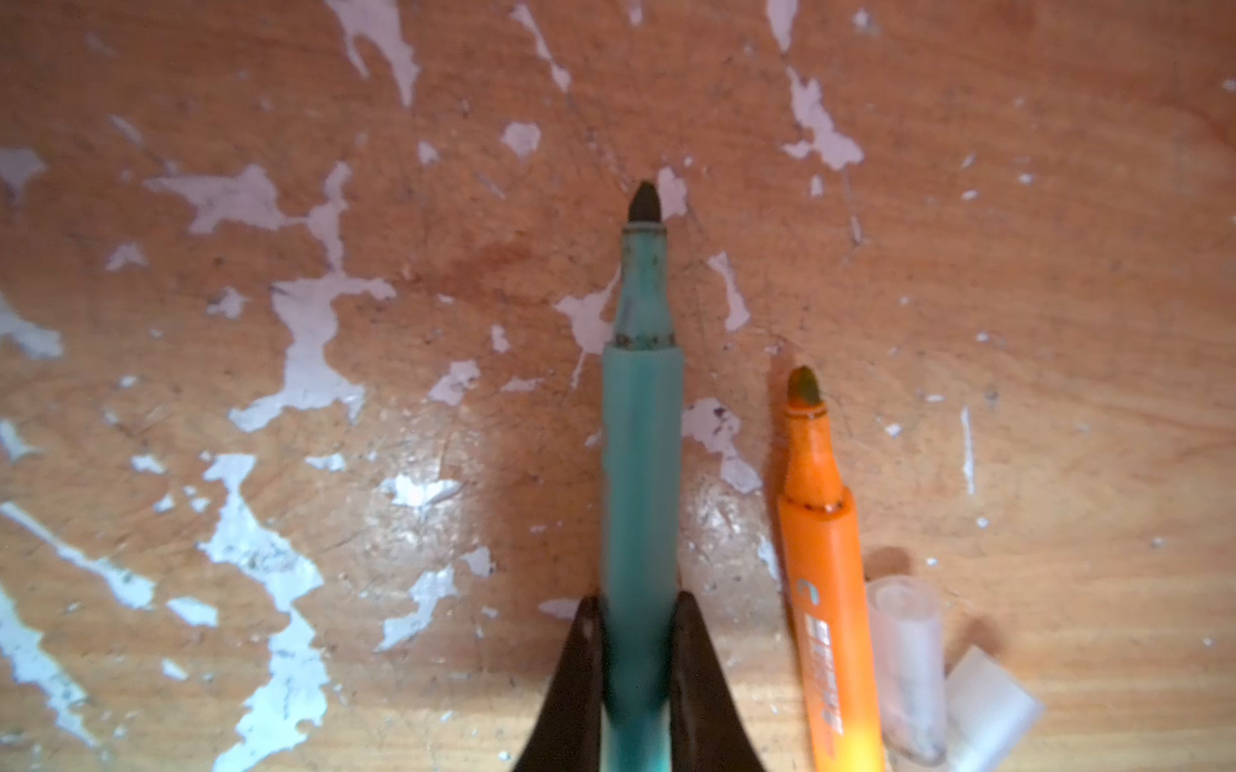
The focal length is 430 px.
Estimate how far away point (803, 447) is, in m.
0.085
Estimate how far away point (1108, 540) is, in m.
0.110
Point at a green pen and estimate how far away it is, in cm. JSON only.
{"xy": [637, 625], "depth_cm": 8.1}
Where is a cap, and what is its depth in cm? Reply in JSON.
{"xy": [908, 639], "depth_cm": 9.5}
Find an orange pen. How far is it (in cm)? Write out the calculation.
Position in the image: (817, 516)
Edge pixels: (787, 576), (862, 566)
Size in pixels = √((862 − 787)² + (576 − 566)²) = 76 px
True size ≈ 1.5 cm
Distance = focal length × true size ÷ size in pixels = 430 × 1.5 ÷ 76 = 8.5 cm
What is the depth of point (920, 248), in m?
0.090
